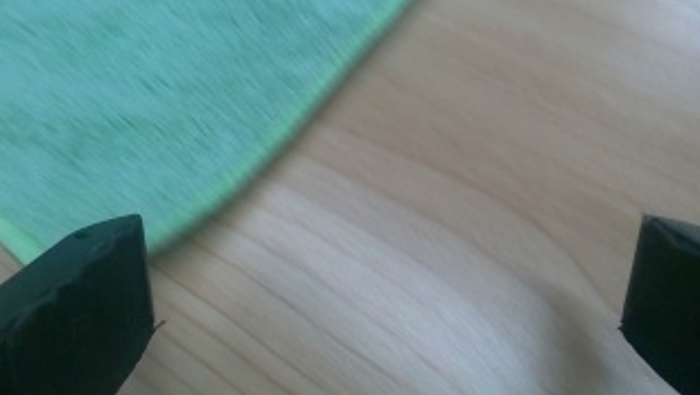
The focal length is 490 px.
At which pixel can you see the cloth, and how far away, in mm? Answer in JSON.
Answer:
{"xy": [111, 57], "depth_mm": 150}

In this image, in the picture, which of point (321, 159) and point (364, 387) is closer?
point (364, 387)

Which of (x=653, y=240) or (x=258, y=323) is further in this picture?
(x=258, y=323)

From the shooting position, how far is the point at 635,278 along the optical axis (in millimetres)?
83

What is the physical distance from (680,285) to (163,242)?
0.107 meters

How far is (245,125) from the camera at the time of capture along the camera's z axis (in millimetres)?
137

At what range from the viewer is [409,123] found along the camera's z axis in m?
0.136

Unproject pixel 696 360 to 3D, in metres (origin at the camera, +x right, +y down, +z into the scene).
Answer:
(0.052, 0.024, 0.073)

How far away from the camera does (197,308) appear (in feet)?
0.373

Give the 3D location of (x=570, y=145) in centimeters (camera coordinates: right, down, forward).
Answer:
(5.8, -1.4, 13.1)

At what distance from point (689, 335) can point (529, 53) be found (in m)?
0.096

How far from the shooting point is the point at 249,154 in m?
0.132

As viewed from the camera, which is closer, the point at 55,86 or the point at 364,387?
the point at 364,387

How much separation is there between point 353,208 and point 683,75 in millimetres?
102

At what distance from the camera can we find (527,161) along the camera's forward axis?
129mm

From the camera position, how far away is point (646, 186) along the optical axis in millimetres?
125

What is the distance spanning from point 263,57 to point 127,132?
0.045 m

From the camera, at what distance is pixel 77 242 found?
73 millimetres
